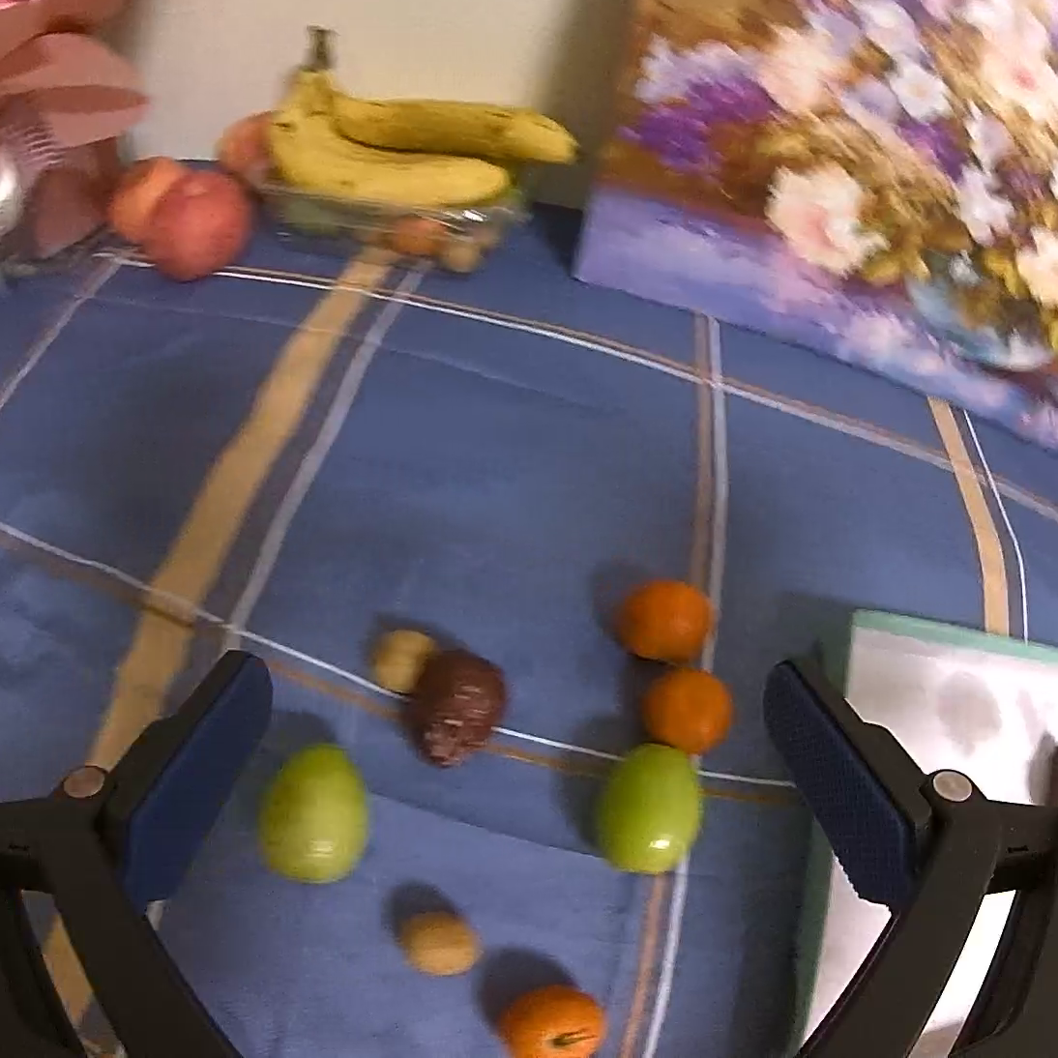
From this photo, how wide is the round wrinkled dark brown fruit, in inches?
1.2 in

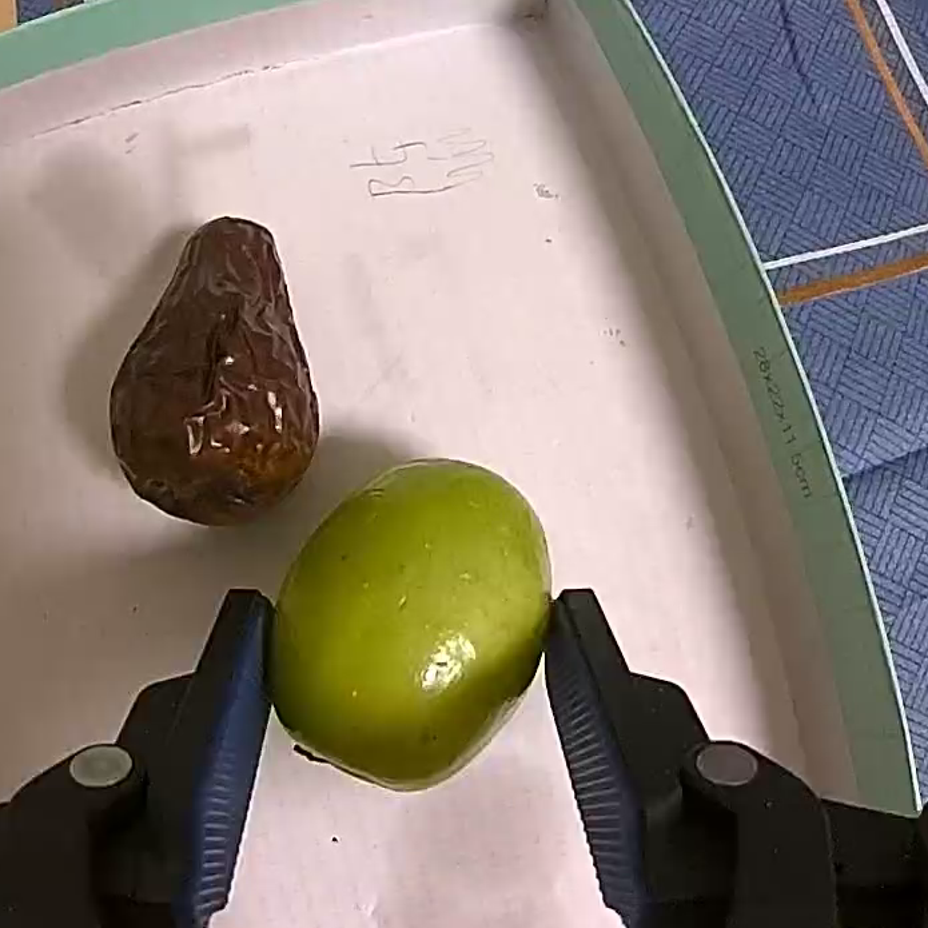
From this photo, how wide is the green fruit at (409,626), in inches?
1.3 in

